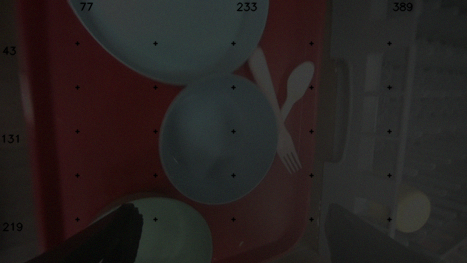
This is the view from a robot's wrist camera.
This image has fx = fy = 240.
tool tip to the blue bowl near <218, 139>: 6.7 inches
